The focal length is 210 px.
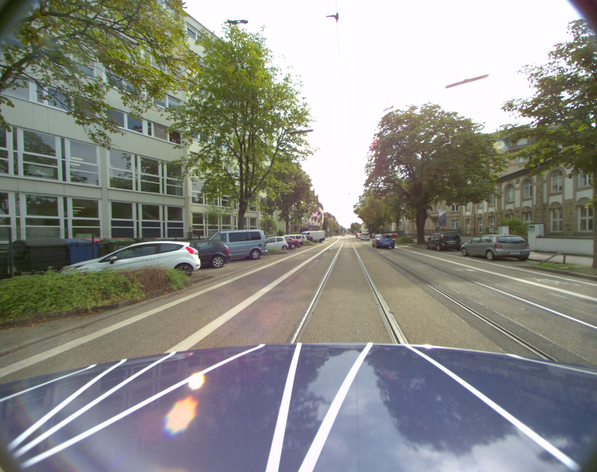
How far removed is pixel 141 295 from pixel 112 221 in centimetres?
1376

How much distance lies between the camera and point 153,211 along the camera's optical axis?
67.9 feet

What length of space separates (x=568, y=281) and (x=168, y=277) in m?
13.2

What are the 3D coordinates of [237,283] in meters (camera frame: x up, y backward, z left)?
(-1.61, -7.45, 2.21)

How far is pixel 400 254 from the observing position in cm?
1581

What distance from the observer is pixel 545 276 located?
8.04 m

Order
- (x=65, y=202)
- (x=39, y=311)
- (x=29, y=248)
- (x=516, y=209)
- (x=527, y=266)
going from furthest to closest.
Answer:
(x=516, y=209)
(x=65, y=202)
(x=527, y=266)
(x=29, y=248)
(x=39, y=311)

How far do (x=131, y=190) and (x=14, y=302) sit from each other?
16848 mm

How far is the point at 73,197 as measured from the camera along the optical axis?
13520 mm

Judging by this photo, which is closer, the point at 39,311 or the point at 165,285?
the point at 39,311

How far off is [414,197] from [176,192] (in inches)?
1001

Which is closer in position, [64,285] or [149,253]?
[64,285]

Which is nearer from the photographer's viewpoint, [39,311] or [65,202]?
[39,311]

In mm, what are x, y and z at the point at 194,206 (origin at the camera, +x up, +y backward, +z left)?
(3479, -23187, 11671)

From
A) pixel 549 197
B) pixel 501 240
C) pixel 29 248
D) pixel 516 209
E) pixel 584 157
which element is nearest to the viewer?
pixel 584 157

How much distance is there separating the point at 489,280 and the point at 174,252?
11.5 meters

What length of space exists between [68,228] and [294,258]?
14.7 meters

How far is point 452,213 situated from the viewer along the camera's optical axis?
142ft

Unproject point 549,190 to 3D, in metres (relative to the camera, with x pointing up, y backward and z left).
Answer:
(4.55, -19.97, -23.80)

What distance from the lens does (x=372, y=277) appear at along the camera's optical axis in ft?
25.5

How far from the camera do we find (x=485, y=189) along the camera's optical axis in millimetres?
17137

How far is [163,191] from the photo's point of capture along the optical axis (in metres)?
17.5

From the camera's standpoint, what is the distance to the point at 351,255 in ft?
52.5
